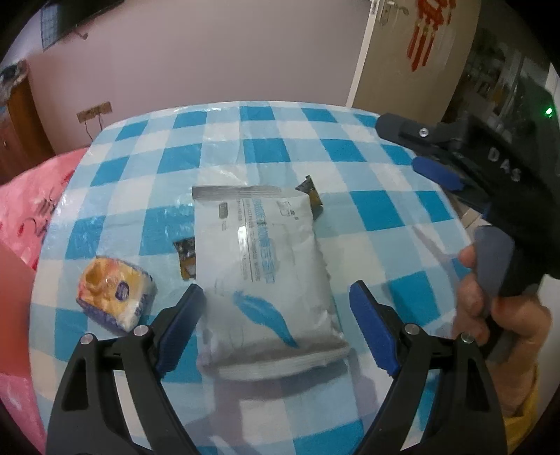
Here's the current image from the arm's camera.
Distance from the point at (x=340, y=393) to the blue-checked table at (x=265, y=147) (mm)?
Around 288 millimetres

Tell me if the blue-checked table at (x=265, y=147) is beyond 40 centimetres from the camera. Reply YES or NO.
NO

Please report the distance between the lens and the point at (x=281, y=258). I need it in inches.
Around 5.2 inches

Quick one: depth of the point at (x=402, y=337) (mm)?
Around 67 millimetres

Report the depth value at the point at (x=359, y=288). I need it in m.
Around 0.104 metres

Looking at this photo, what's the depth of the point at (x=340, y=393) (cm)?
Around 12.4 centimetres

